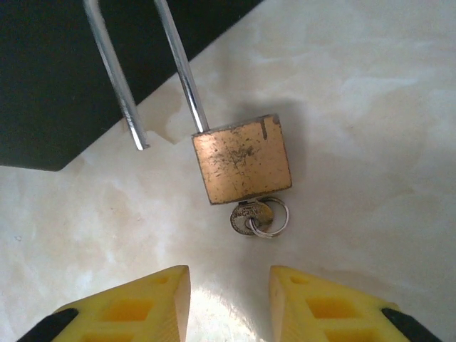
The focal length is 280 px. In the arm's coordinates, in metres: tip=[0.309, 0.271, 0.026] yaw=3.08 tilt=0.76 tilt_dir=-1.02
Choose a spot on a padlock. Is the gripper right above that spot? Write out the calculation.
Padlock: pixel (242, 160)
Going straight down, the gripper lands at: (249, 272)
Error right in the picture ≈ 0.007 m (measured parallel to the ground, though from here the point appears left of the landing spot)
Error up in the picture ≈ 0.039 m
Picture right, in the arm's axes = (cos(yaw), sin(yaw)) = (cos(3.08), sin(3.08)) = (-0.998, 0.062)
Picture up, in the arm's axes = (-sin(yaw), cos(yaw)) = (-0.062, -0.998)
Move = error right × picture right + error up × picture up = 0.007 × (-0.998, 0.062) + 0.039 × (-0.062, -0.998) = (-0.009, -0.038) m
New position = tip + move = (0.309, 0.271) + (-0.009, -0.038) = (0.300, 0.233) m
Length of the move = √((-0.009)² + (-0.038)²) = 0.039 m
Lined up (within 0.02 m)? 0.039 ≥ 0.02, so no
